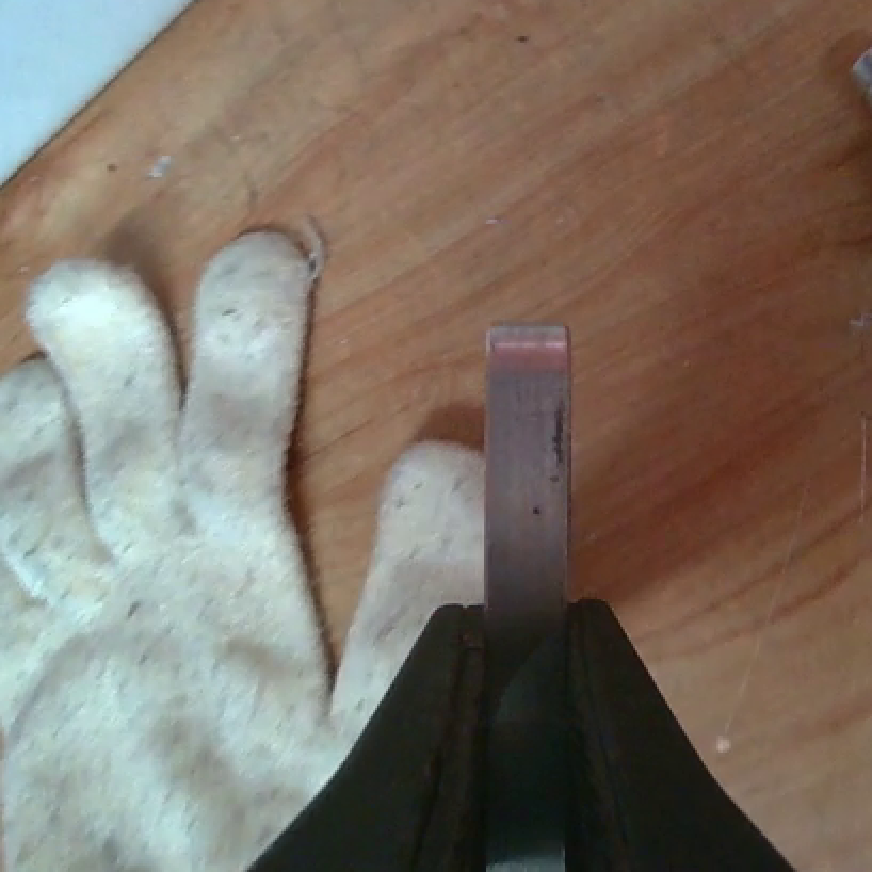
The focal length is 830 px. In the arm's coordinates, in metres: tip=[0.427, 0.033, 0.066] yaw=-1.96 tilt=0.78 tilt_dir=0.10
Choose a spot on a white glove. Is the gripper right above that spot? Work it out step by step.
White glove: pixel (114, 557)
Spot straight below the gripper: (661, 605)
Error right in the image ≈ -0.129 m
Error up in the image ≈ 0.006 m
Image right, in the arm's axes = (cos(yaw), sin(yaw)) = (cos(-1.96), sin(-1.96)) = (-0.379, -0.925)
Image up, in the arm's axes = (-sin(yaw), cos(yaw)) = (0.925, -0.379)
Move = error right × image right + error up × image up = -0.129 × (-0.379, -0.925) + 0.006 × (0.925, -0.379) = (0.054, 0.117) m
Target = tip + move = (0.427, 0.033) + (0.054, 0.117) = (0.481, 0.150) m
Length of the move = √(0.054² + 0.117²) = 0.129 m
Lined up (within 0.02 m)? 0.129 ≥ 0.02, so no
